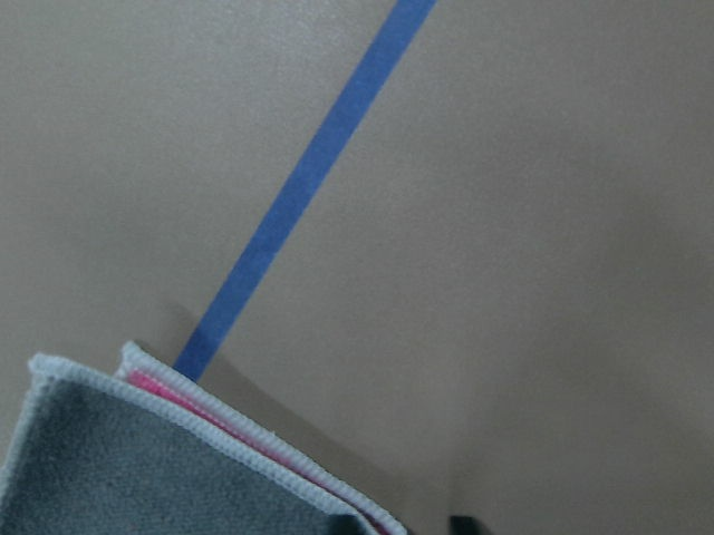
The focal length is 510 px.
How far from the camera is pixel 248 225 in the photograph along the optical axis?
0.167 m

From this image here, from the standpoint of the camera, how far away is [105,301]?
0.179m

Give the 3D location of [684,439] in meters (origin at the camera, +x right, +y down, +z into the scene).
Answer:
(0.090, 0.048, 0.142)

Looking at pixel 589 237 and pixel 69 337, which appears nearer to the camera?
pixel 589 237

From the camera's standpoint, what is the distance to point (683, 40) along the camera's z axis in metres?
0.138

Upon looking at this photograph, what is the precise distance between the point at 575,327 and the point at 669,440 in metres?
0.040

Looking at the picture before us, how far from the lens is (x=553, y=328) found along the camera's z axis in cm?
14.8

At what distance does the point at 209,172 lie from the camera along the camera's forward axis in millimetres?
169

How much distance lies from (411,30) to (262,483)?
147mm

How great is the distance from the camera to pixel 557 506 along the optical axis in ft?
0.490

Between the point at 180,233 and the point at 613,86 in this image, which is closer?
the point at 613,86

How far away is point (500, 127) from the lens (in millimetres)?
149

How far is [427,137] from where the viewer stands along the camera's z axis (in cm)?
15.4

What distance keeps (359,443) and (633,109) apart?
0.126 meters

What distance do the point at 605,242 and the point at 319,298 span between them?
85mm

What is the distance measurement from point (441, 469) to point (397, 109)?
4.33 inches

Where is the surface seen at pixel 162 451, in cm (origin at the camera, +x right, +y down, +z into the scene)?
(-6.4, 6.1, 16.9)

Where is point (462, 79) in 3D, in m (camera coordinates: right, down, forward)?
(0.031, -0.055, 0.151)

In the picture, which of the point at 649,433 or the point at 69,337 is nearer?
the point at 649,433

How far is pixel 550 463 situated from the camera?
0.149m

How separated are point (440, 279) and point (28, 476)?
0.160 metres
